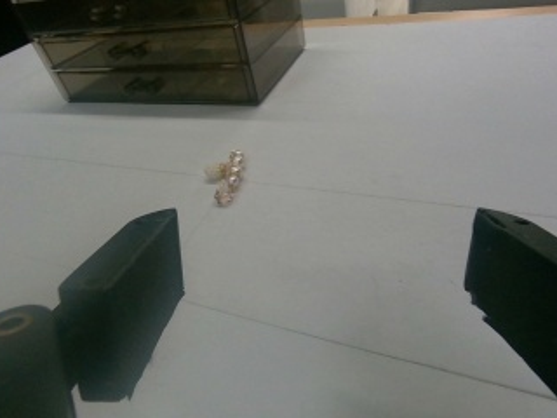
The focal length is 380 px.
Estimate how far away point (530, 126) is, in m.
0.242
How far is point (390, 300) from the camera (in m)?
0.166
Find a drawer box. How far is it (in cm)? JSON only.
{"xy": [161, 47], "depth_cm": 32.0}
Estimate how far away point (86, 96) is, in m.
0.392
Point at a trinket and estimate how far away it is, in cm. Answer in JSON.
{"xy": [228, 176], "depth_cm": 25.0}
